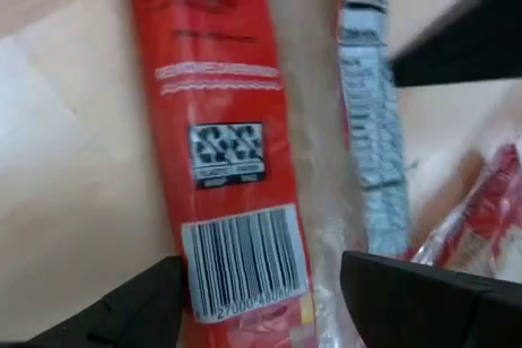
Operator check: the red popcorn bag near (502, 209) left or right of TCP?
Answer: right
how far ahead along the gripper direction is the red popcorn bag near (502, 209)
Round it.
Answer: 9 centimetres
